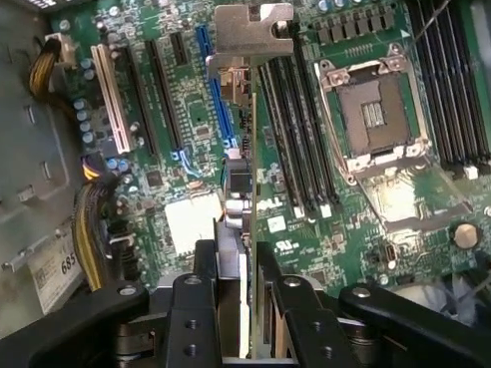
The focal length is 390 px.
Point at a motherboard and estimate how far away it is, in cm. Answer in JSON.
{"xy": [380, 184], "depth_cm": 31.1}
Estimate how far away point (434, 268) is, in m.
0.316
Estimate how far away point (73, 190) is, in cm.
29.7
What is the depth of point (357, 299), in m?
0.098
